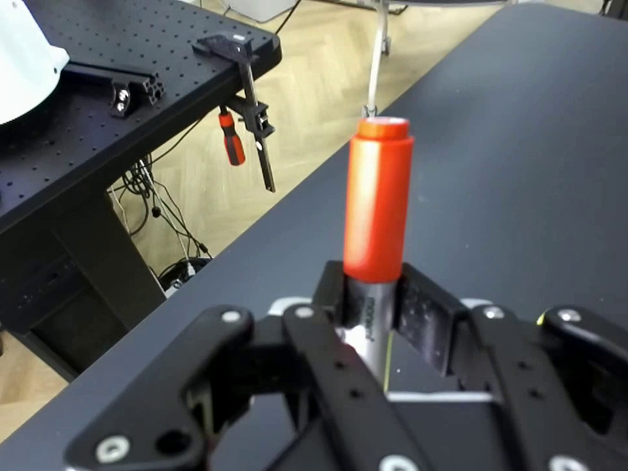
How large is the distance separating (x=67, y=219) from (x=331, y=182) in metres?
0.336

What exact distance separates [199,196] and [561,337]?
159.7 centimetres

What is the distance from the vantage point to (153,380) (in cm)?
9.6

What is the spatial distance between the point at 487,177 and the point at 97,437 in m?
0.499

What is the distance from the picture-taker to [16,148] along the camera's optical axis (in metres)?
0.535

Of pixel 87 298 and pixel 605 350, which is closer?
pixel 605 350

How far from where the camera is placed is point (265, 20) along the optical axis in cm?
240.7

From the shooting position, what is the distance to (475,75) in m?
0.636

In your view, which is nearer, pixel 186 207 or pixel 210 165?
pixel 186 207

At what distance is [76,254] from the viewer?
629 mm

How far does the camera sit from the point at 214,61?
2.016ft

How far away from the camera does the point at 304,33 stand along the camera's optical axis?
2.275 meters

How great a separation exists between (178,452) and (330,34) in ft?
7.774

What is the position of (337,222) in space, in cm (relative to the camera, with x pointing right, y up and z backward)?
(2.3, 1.4, -49.8)

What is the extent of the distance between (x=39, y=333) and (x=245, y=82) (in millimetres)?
593

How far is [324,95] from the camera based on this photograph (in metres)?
1.945

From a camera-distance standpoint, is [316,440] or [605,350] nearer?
[316,440]

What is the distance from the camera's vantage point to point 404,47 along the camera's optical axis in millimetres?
2125

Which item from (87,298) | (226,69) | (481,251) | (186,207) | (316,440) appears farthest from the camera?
(186,207)

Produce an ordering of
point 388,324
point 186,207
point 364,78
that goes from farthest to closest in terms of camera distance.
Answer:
point 364,78, point 186,207, point 388,324

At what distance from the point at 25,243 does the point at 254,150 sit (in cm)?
132.0

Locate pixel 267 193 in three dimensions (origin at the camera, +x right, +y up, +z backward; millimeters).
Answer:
(-160, 141, -1624)

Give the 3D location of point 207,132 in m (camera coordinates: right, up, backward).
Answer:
(-0.418, 0.405, -1.863)
